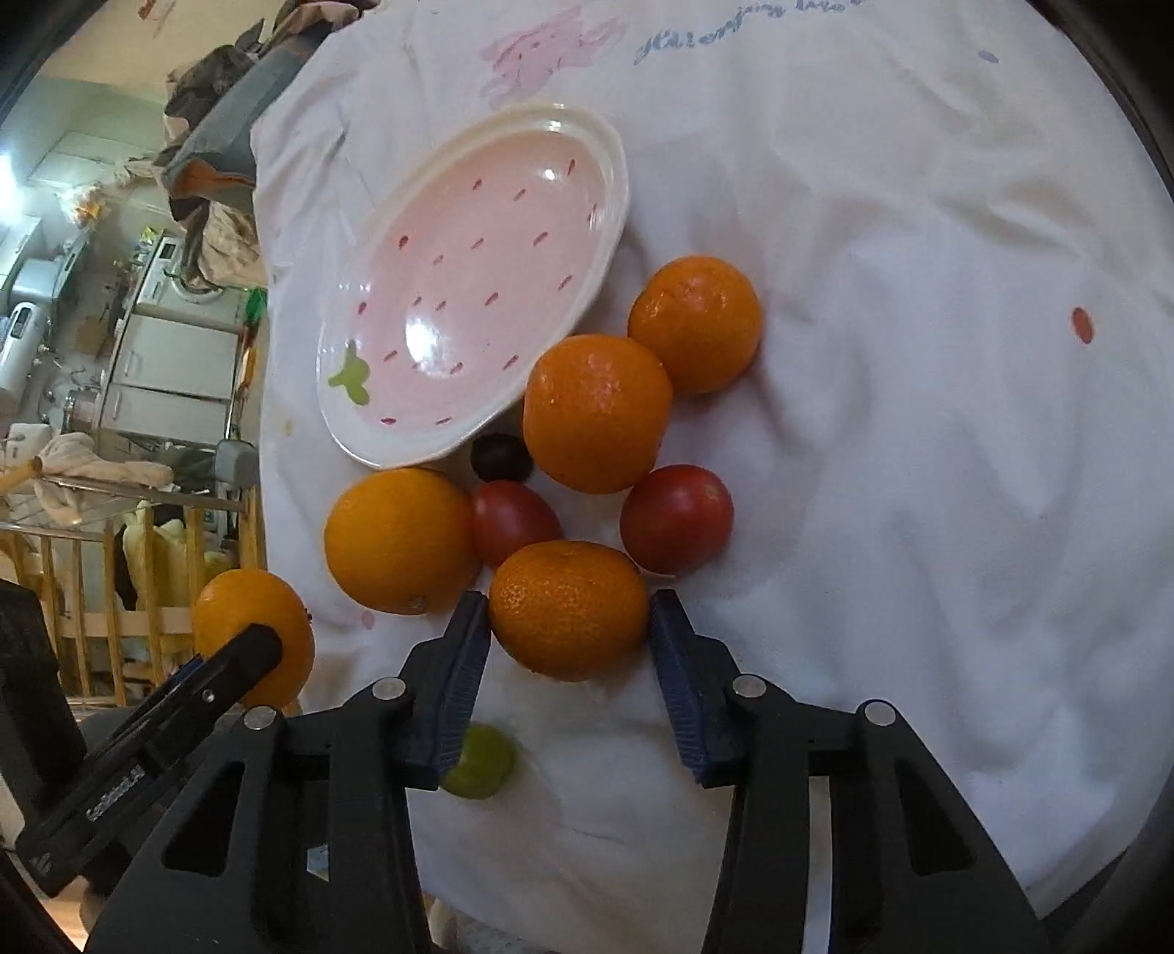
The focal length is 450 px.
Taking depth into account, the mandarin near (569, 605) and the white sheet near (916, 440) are ninety-six millimetres apart.
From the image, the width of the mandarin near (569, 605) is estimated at forty-one millimetres.
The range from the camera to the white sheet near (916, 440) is eighty-six millimetres.
